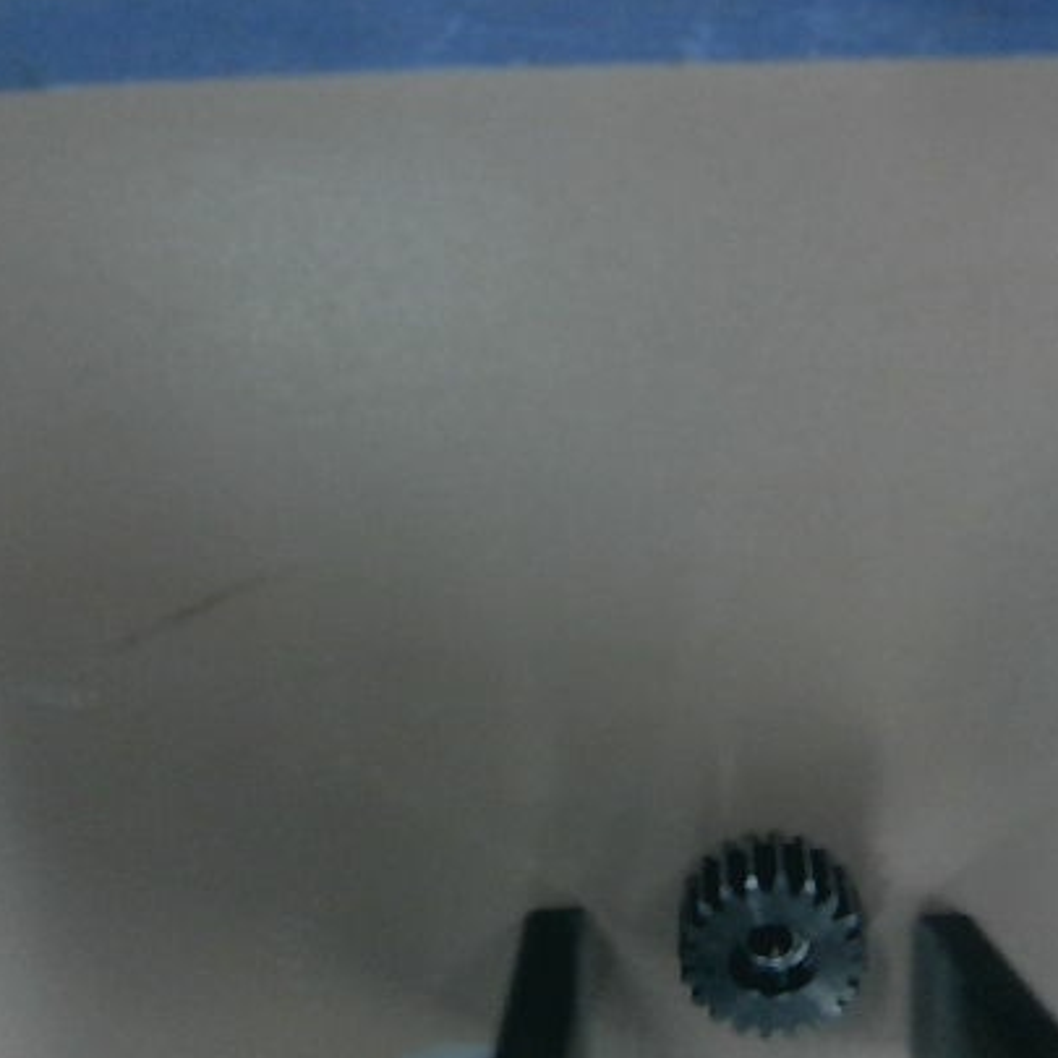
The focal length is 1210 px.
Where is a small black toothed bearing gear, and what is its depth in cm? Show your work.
Location: (771, 915)
Edge pixels: (760, 838), (781, 1030)
Size in pixels = √((781 - 760)² + (1030 - 838)²) = 193 px
Physical size ≈ 2.5 cm
Distance from the camera = focal length · physical size / size in pixels = 1210 · 2.5 / 193 = 15.7 cm
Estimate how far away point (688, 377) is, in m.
0.142
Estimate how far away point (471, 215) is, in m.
0.137
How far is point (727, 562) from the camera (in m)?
0.147
